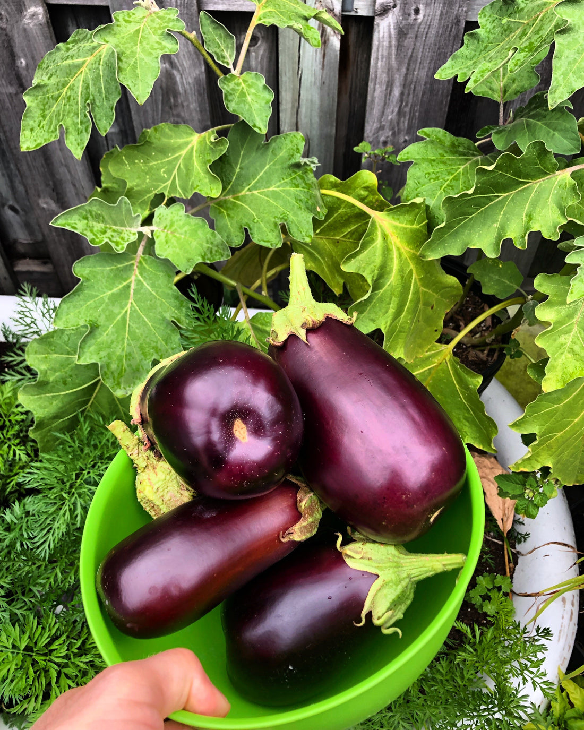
Prompt: dist the spot at (437, 0) to the eggplant calyx at (392, 576)?
Response: 68.5 centimetres

Prompt: Determine whether the eggplant leaf at (400, 282) is positioned at a distance of less than 130 centimetres from the camera.
Response: yes

Prompt: i need the depth for the eggplant calyx at (392, 576)
Response: 59.6 centimetres

Prompt: Straight-line distance, the white planter pot at (540, 548) to the elongated eggplant at (366, 422)?
Response: 29.7 centimetres

Prompt: Quick check: how far is the spot at (13, 423) from the eggplant leaf at (400, 282)?
Response: 41.7 centimetres

Prompt: Judging from the image, how far is the spot at (286, 60) from the spot at (140, 156)?
Response: 32.9 centimetres

